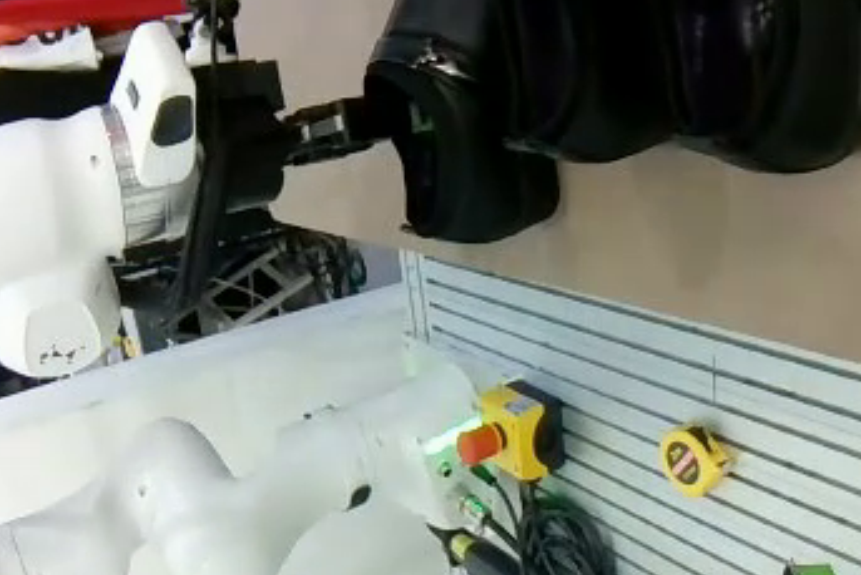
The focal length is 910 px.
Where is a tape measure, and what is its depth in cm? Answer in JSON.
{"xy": [699, 460], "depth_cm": 74.7}
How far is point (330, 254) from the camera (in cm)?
328.3
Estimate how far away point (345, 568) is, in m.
2.085
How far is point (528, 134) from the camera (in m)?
0.459
